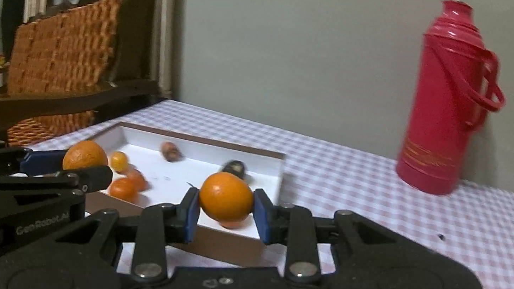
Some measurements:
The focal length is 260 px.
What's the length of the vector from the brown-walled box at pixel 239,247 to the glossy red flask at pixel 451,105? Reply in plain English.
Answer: They're about 416 mm apart.
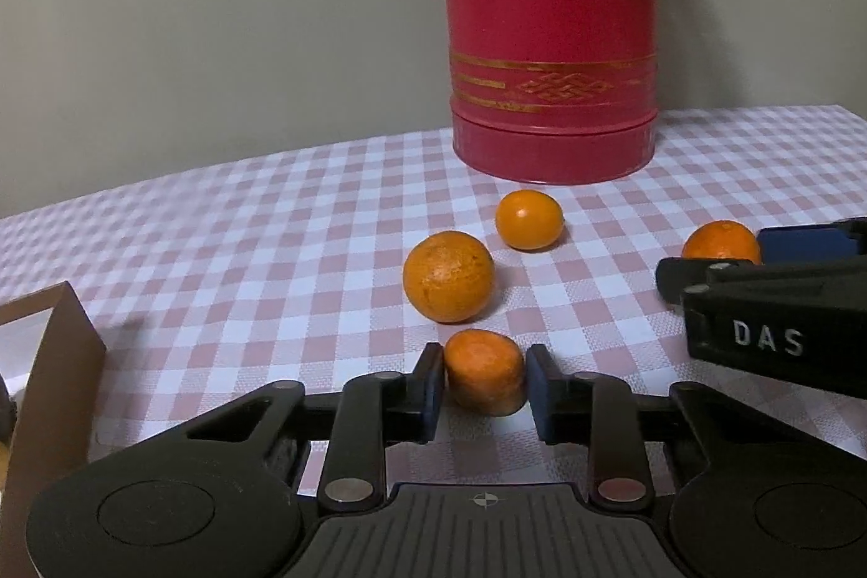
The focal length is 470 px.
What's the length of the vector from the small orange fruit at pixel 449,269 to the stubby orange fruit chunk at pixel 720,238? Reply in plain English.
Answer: They're about 115 mm apart.
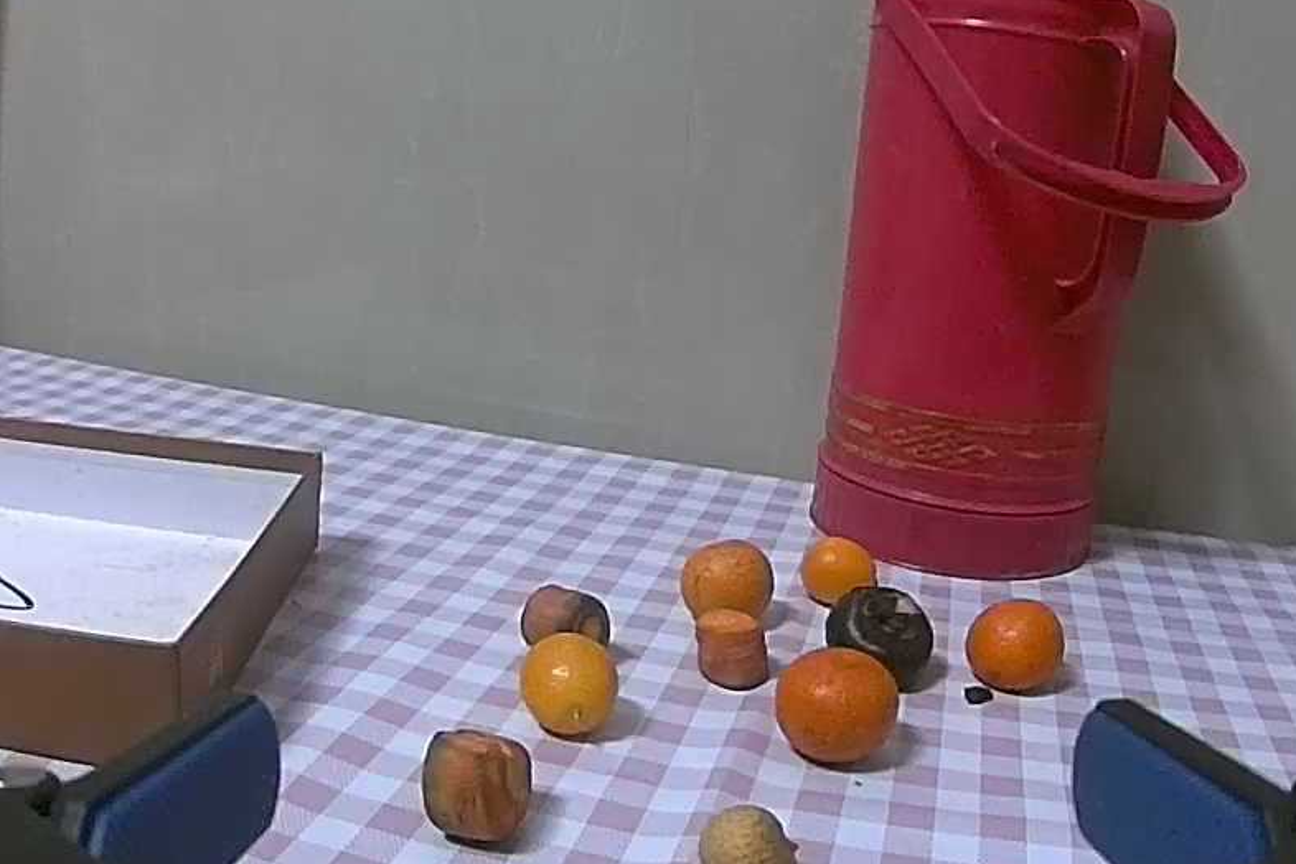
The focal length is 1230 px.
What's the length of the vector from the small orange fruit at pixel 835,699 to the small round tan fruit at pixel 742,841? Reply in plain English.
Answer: They're about 88 mm apart.
